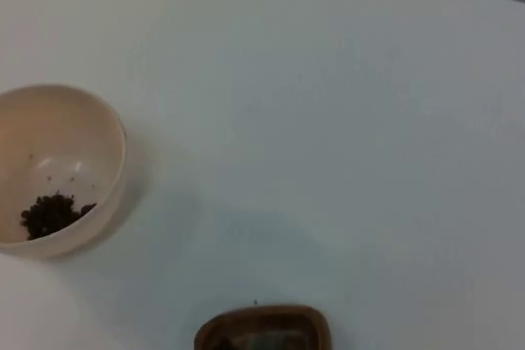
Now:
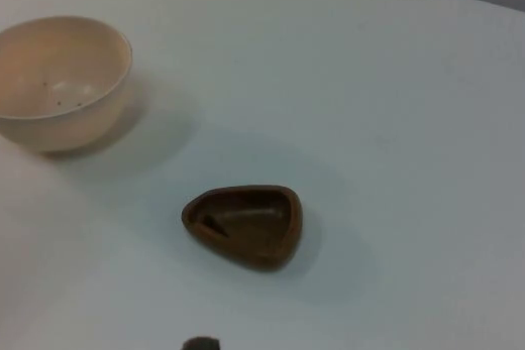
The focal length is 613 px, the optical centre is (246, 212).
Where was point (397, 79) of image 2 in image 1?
[435, 131]
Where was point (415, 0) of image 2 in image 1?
[455, 11]
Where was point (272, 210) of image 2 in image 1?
[295, 332]
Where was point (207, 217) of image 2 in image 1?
[223, 340]
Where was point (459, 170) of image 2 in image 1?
[510, 266]
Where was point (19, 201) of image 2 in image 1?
[14, 319]
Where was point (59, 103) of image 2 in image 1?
[49, 180]
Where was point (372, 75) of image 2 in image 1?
[405, 126]
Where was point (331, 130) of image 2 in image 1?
[360, 209]
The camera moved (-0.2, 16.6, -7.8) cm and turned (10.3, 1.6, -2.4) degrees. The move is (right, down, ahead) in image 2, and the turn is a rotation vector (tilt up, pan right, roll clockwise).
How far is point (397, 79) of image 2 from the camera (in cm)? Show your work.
Same point in image 1: (435, 131)
Lens distortion: small
Without the rotation = (435, 131) rotated by (-10.3, -1.6, 2.4) degrees = (416, 249)
Disparity in y = 249 − 79 = 170 px
Pixels from centre = 249 − 212 = 37 px
Depth = (focal length × move down − pixels from centre × move ahead) ÷ disparity = (613 × 16.6 − 37 × (-7.8)) ÷ 170 = (10175.8 − (-288.6)) ÷ 170 = 10464.4 ÷ 170 = 61.6 cm
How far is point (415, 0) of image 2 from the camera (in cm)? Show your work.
Same point in image 1: (455, 11)
Lens distortion: small
Without the rotation = (455, 11) rotated by (-10.3, -1.6, 2.4) degrees = (434, 137)
Disparity in y = 137 − 0 = 137 px
Pixels from centre = 137 − 212 = -75 px
Depth = (focal length × move down − pixels from centre × move ahead) ÷ disparity = (613 × 16.6 − (-75) × (-7.8)) ÷ 137 = (10175.8 − 585) ÷ 137 = 9590.8 ÷ 137 = 70.0 cm
